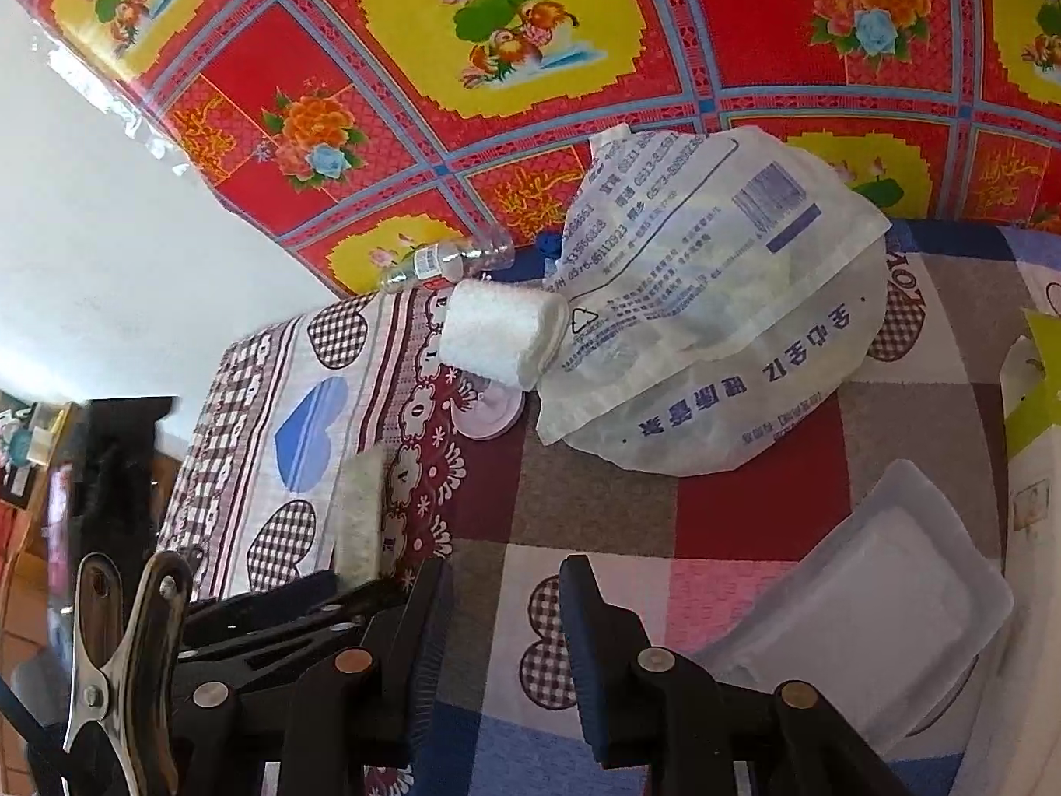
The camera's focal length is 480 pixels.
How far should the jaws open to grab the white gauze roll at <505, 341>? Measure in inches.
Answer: 1.9 in.
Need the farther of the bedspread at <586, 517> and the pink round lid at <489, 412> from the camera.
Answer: The pink round lid.
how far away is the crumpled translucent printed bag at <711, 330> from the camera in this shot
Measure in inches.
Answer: 7.5 in.
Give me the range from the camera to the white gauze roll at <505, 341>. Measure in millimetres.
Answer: 227 mm.
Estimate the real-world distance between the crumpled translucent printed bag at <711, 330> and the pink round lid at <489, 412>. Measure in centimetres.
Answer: 11.7 cm.
